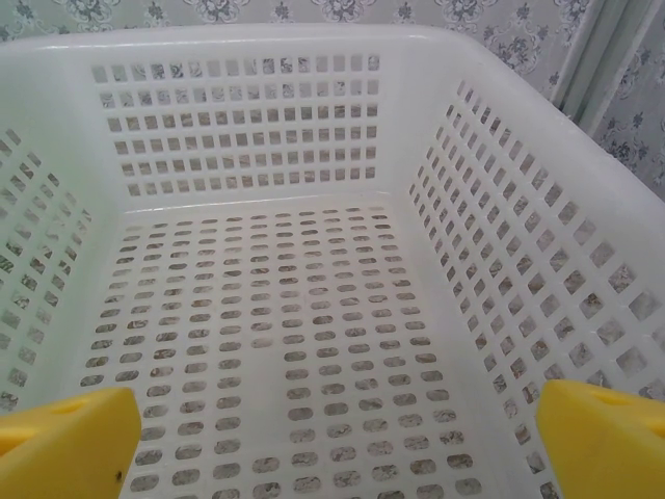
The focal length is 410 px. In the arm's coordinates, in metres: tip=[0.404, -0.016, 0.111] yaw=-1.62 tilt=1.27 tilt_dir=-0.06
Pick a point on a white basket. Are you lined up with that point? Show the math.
White basket: pixel (336, 243)
Spot straight below the gripper: below the image
Error right in the image ≈ 0.003 m
Error up in the image ≈ 0.146 m
Image right, in the arm's axes = (cos(yaw), sin(yaw)) = (cos(-1.62), sin(-1.62)) = (-0.049, -0.999)
Image up, in the arm's axes = (-sin(yaw), cos(yaw)) = (0.999, -0.049)
Move = error right * image right + error up * image up = 0.003 * (-0.049, -0.999) + 0.146 * (0.999, -0.049) = (0.146, -0.010) m
Target = tip + move = (0.404, -0.016) + (0.146, -0.010) = (0.550, -0.026) m
Length of the move = sqrt(0.146^2 + (-0.010)^2) = 0.146 m
Lined up (within 0.02 m)? 0.146 >= 0.02, so no
